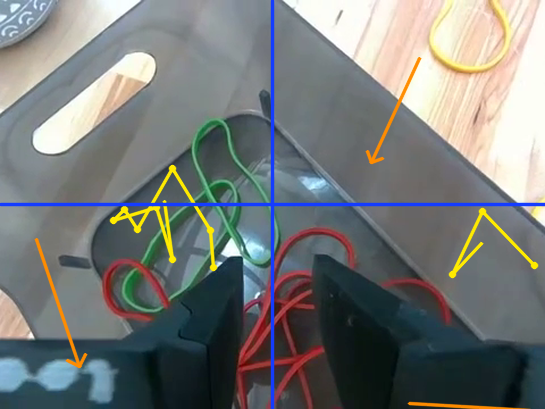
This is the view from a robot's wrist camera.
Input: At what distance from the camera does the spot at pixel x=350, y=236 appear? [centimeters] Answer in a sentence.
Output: I'd estimate 17.5 cm.
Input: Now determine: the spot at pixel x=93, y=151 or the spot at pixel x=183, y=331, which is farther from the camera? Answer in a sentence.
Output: The spot at pixel x=93, y=151 is deeper.
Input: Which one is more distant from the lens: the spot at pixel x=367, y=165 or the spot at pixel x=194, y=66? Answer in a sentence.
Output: The spot at pixel x=194, y=66 is further away.
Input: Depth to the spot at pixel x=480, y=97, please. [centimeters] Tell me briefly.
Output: Somewhere near 18.8 cm.
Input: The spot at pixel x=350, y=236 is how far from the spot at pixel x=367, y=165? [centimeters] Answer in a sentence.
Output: The distance is about 3.7 cm.
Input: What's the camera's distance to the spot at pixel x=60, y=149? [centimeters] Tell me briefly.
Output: 20.9 cm.
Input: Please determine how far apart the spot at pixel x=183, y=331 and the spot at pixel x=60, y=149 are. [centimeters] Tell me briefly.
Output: Just about 19.1 cm.
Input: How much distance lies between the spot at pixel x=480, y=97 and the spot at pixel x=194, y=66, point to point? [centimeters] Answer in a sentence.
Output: That's roughly 15.3 cm.
